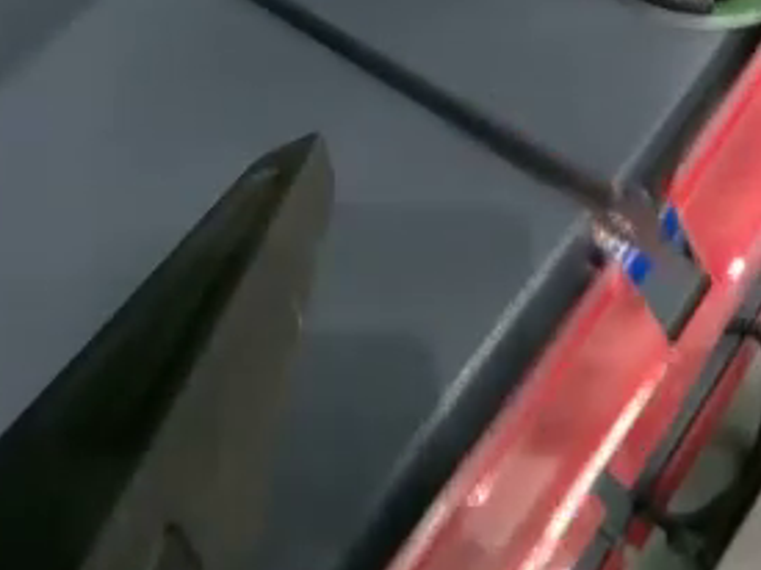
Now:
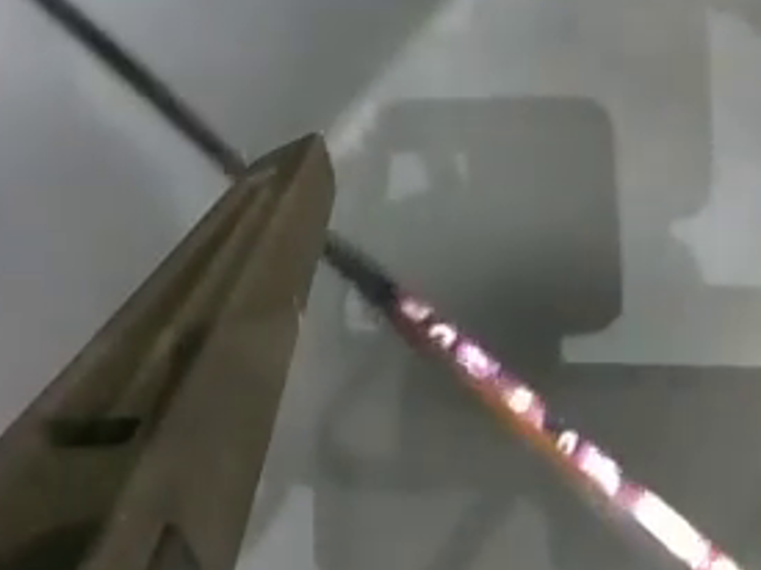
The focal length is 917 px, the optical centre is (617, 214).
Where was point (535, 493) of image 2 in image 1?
[375, 104]
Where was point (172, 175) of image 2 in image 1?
out of view
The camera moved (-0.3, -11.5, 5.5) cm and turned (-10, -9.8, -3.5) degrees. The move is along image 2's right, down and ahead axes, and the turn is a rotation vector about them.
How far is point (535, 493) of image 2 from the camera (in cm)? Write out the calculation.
Same point in image 1: (375, 104)
Lens distortion: small
Corrected for the turn = (375, 104) rotated by (10, 9.8, 3.5) degrees = (543, -68)
Parallax in y = -68 - 493 = -561 px
Pixels from centre = -68 - 214 = -282 px
Depth = (focal length * move down - pixels from centre * move ahead) / parallax = (917 * (-11.5) - (-282) * 5.5) / (-561) = (-10545.5 - (-1551)) / (-561) = -8994.5 / (-561) = 16.0 cm
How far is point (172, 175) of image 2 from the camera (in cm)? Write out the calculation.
Same point in image 1: out of view, so can't triangulate
Estimated depth ≈ 18.2 cm
